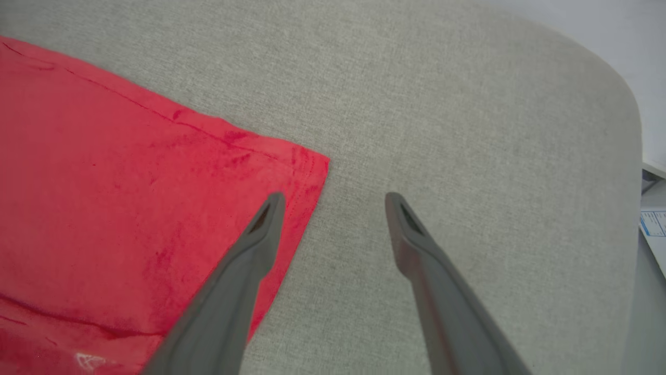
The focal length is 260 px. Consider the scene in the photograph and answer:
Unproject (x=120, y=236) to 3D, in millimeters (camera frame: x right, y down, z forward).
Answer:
(-133, 35, 157)

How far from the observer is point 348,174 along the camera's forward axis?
7.05 inches

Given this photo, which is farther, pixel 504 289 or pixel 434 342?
pixel 504 289

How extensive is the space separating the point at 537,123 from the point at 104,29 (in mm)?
351

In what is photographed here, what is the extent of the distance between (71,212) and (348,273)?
184mm

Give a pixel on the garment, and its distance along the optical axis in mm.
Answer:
[130,182], 161 mm

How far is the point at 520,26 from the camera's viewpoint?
9.54 inches

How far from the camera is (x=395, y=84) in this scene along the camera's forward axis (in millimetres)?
198

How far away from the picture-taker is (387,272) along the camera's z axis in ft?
0.568

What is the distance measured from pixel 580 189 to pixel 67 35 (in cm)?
42.4

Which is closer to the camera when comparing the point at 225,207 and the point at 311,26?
the point at 225,207

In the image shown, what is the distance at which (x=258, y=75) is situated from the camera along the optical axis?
0.184m

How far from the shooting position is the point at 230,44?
0.612 ft

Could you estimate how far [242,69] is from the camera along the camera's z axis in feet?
0.602

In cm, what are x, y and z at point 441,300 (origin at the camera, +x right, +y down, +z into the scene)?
(2.9, 3.1, 6.4)

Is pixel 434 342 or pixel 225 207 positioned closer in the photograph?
pixel 434 342

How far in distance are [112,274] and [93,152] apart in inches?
3.15

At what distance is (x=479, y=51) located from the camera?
0.218 metres
